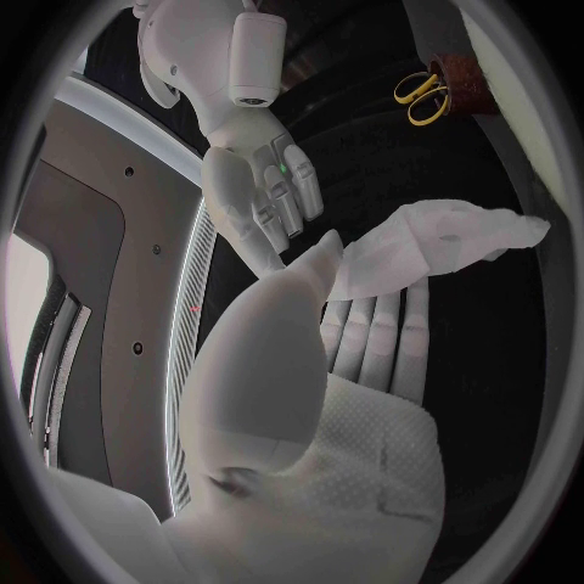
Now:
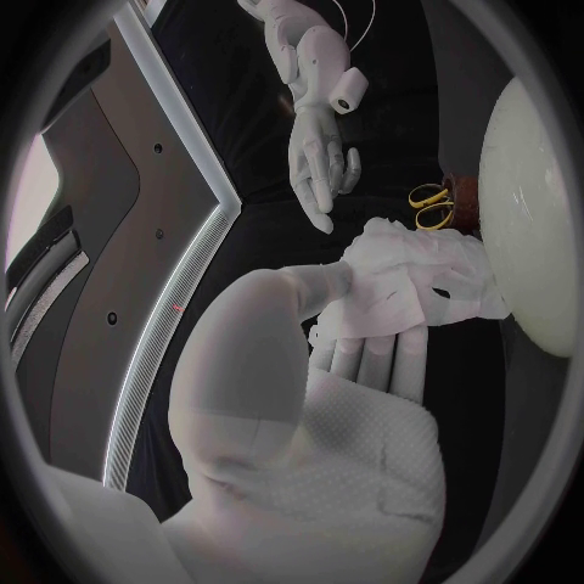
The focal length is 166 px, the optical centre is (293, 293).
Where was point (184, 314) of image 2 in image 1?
[202, 313]
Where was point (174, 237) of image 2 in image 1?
[171, 245]
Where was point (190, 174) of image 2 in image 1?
[167, 178]
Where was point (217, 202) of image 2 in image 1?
[202, 191]
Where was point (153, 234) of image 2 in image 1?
[151, 252]
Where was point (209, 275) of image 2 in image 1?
[215, 263]
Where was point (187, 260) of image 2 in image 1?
[191, 260]
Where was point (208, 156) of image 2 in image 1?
[180, 152]
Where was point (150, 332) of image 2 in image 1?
[176, 343]
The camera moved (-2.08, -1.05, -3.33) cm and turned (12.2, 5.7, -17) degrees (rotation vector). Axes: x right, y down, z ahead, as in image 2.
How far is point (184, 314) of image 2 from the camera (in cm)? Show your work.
Same point in image 1: (202, 313)
Lens distortion: too large to triangulate
Depth ≈ 111.8 cm
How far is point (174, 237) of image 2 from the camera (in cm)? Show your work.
Same point in image 1: (171, 245)
Lens distortion: too large to triangulate
Depth ≈ 104.6 cm
